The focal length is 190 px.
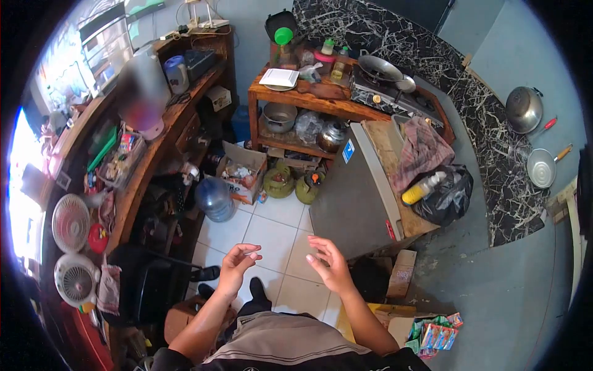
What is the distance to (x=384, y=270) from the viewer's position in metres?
1.290

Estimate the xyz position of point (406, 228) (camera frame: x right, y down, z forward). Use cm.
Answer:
(36.1, 12.6, 57.1)

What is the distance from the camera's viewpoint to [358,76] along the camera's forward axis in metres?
0.992

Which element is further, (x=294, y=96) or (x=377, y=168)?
(x=294, y=96)

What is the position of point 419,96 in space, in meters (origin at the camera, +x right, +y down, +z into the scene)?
(0.909, -0.729, 1.117)

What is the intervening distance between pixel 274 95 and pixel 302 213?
41.04 inches

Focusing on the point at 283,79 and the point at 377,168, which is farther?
the point at 283,79

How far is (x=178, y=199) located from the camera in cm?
102.9

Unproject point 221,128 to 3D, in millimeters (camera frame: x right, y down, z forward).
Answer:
(-706, -555, 1505)

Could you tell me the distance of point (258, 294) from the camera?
1283 mm

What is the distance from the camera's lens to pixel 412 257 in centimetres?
121.1

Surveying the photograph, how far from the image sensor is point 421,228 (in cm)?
57.1

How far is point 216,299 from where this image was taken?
328mm

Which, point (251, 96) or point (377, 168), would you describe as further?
point (251, 96)

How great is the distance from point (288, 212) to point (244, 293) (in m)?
0.801

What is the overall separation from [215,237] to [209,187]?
1.487 ft

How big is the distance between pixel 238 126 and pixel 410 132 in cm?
158.7

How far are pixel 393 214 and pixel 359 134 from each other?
0.350 m

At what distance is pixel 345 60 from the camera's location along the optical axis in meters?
1.043

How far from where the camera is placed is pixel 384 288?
1355 millimetres

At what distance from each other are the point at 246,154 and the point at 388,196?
1302 millimetres
